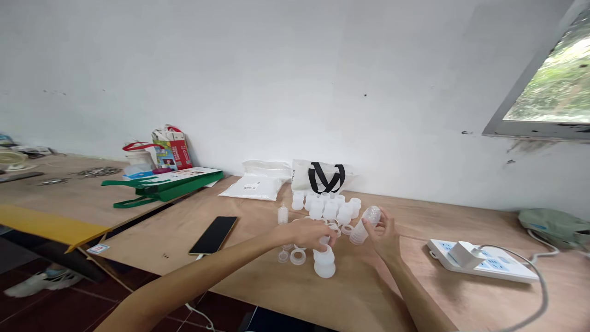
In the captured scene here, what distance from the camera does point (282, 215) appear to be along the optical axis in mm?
510

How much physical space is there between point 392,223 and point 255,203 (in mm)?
514

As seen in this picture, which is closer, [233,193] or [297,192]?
[297,192]

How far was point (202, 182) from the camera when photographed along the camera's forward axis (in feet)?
2.573

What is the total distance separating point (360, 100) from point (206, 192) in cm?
89.9

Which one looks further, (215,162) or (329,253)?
(215,162)

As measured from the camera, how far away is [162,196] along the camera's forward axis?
0.628 meters

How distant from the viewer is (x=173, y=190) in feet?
2.161

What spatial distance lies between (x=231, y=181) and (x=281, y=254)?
1.939 feet

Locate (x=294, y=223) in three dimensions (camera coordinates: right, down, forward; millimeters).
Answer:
(-10, 163, 326)

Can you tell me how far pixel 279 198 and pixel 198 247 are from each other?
357mm

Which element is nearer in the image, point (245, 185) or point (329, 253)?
point (329, 253)

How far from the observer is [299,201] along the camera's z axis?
615 mm

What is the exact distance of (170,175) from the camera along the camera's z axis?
73.1cm

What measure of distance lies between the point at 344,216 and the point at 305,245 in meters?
0.287

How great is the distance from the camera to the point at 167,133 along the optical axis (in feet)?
2.637

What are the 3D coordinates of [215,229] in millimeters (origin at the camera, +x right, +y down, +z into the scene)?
(-278, 274, 490)

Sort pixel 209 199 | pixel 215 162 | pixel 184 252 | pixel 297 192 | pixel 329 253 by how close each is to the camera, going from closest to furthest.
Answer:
pixel 329 253
pixel 184 252
pixel 297 192
pixel 209 199
pixel 215 162

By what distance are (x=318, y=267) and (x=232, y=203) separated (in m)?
0.465

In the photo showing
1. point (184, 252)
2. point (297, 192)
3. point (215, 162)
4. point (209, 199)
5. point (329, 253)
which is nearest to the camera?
point (329, 253)

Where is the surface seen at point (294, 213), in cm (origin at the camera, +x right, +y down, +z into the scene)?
(-1.9, 24.7, 60.0)

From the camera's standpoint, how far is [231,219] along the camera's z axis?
1.778 feet

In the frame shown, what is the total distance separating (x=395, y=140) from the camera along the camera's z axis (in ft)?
2.109
